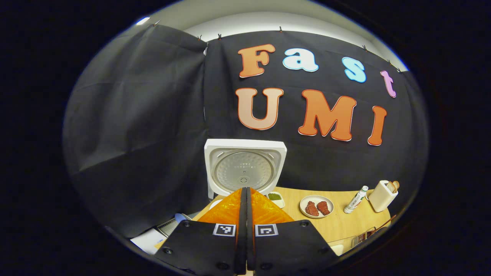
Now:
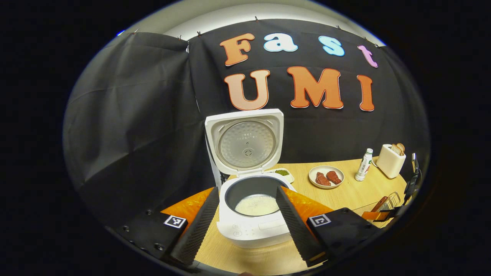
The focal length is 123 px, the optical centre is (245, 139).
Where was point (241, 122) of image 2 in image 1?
[241, 152]
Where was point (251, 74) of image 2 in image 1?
[264, 91]
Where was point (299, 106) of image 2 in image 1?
[306, 134]
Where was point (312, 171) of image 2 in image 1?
[305, 199]
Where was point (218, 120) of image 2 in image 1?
[218, 146]
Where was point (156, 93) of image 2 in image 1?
[164, 95]
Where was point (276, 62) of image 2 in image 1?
[292, 82]
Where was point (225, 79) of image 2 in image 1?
[237, 92]
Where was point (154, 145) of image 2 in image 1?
[152, 148]
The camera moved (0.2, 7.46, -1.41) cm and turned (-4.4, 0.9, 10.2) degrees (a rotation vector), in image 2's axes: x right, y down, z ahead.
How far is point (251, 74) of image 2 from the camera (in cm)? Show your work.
Same point in image 1: (264, 91)
Lens distortion: too large to triangulate
Depth ≈ 76.7 cm
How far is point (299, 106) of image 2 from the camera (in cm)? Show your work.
Same point in image 1: (306, 134)
Lens distortion: too large to triangulate
Depth ≈ 71.0 cm
